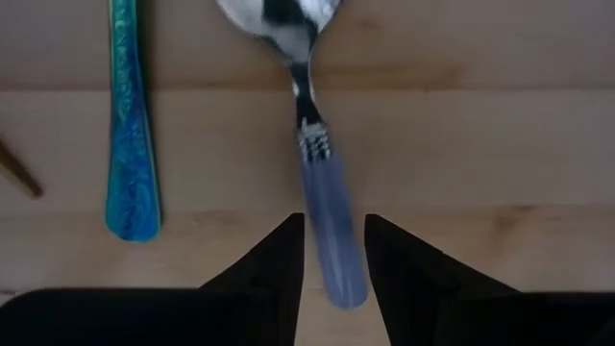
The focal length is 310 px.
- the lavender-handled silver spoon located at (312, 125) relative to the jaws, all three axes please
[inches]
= left by 0.4; up by 1.4; forward by 0.1
